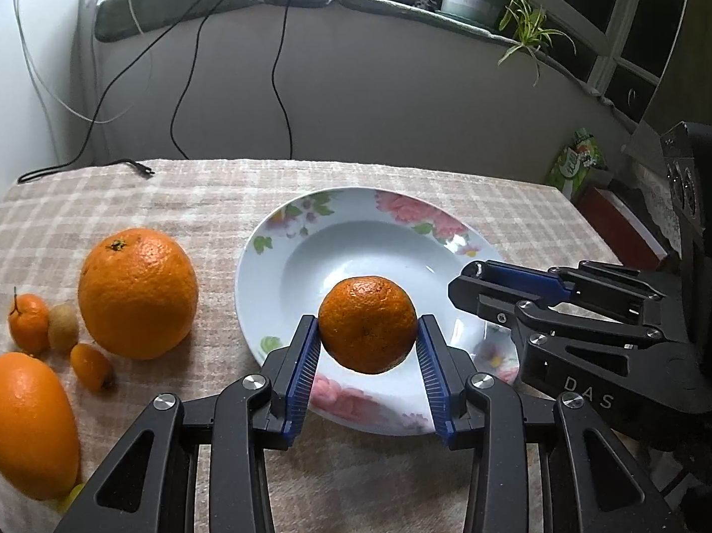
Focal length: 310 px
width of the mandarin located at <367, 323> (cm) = 3.6
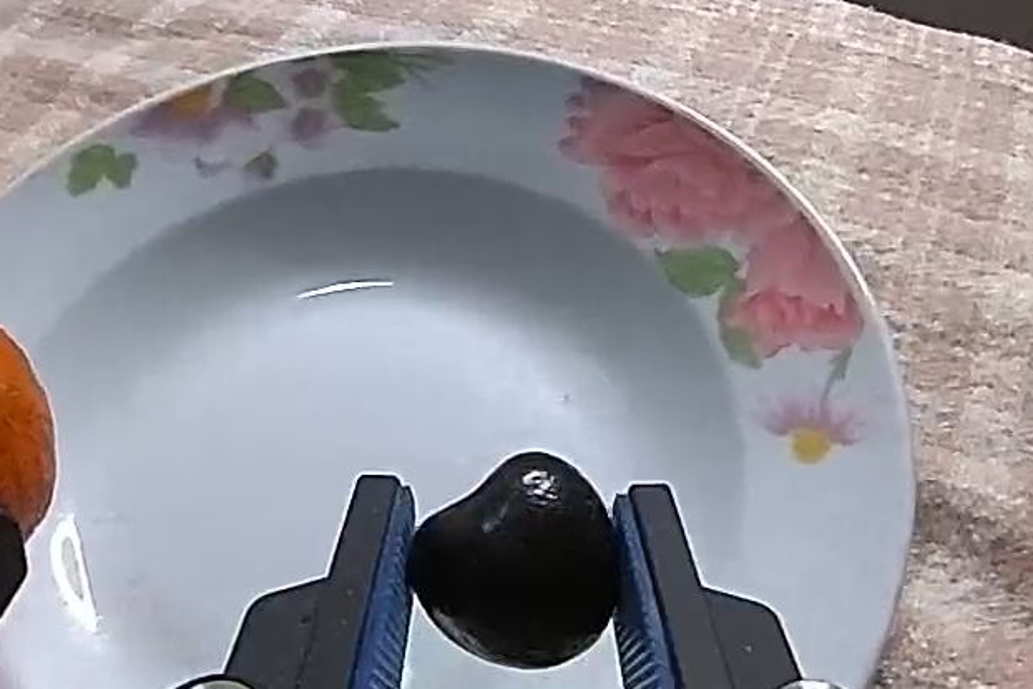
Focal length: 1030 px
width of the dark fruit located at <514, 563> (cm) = 2.4
